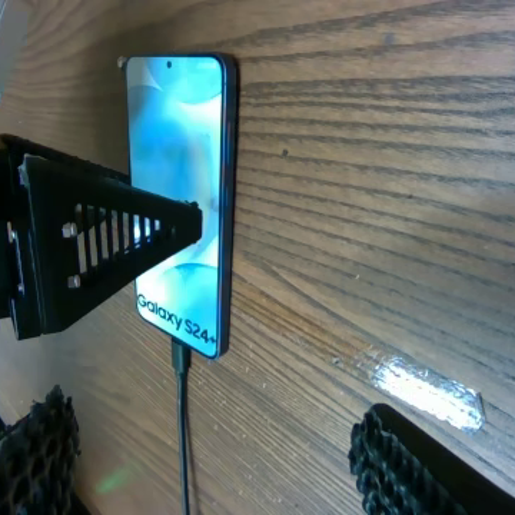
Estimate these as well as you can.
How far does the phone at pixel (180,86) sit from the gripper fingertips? around 6.8 in
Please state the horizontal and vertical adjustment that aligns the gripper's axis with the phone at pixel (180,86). left by 1.0 in; up by 2.1 in
